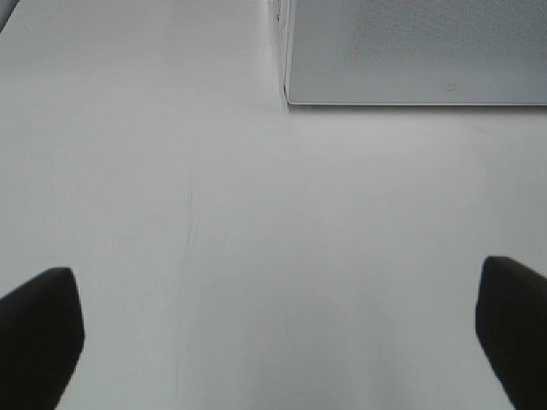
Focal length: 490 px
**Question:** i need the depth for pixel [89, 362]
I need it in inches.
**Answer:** 15 inches or so.

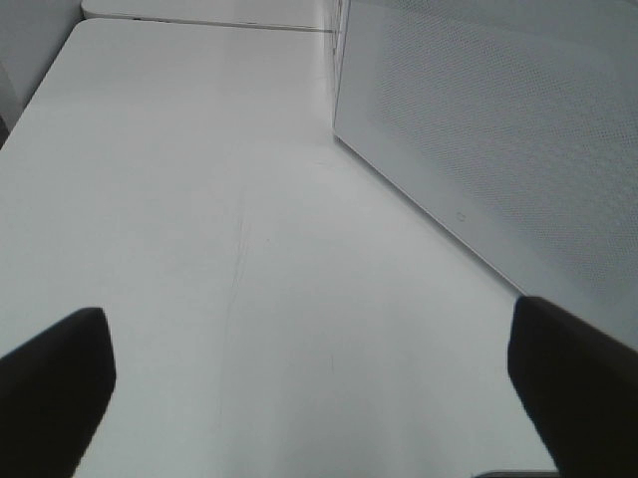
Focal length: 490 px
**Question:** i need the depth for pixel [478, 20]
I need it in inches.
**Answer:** 14 inches or so.

